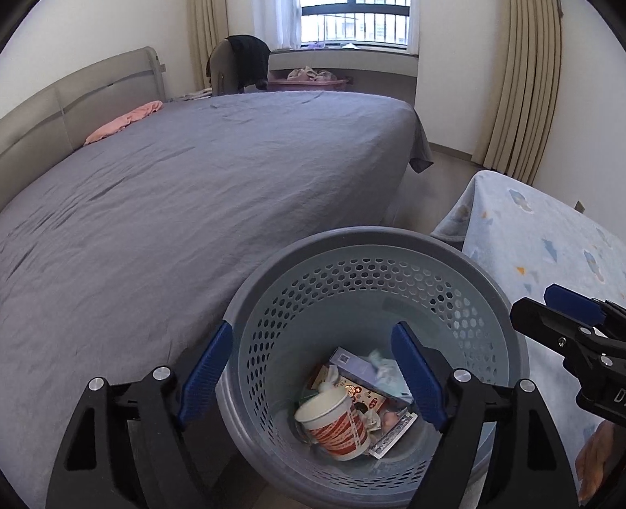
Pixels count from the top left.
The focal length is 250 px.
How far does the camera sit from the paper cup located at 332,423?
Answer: 24 cm from the camera.
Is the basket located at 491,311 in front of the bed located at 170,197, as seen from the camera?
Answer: yes
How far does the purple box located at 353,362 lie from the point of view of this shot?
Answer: Somewhere near 36 cm.
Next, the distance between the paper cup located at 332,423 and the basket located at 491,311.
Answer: Approximately 21 cm.
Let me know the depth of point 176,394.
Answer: That's 6 cm.
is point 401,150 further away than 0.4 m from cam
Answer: yes
